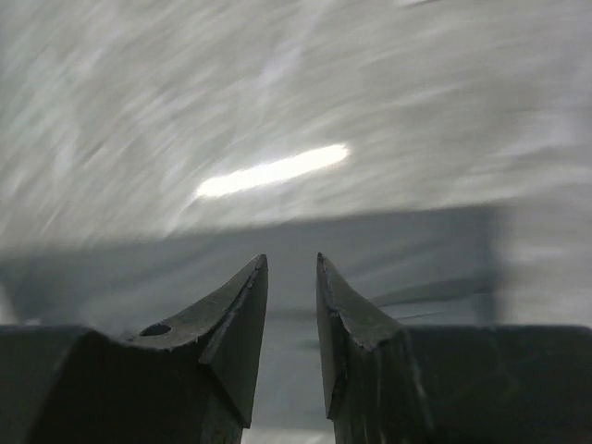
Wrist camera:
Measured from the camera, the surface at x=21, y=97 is 41.1 cm away.
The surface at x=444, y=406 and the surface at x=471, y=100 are 26.9 cm apart.
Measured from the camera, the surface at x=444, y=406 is 2.9 cm away.
